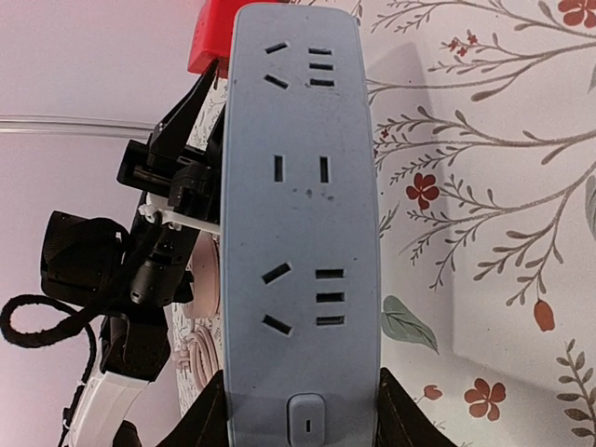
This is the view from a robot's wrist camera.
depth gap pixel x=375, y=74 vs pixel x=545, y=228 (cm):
6
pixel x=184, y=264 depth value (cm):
25
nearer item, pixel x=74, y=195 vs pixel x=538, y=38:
pixel x=538, y=38
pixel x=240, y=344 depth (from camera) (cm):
8
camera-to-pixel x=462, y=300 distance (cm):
10
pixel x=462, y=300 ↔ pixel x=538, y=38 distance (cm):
9
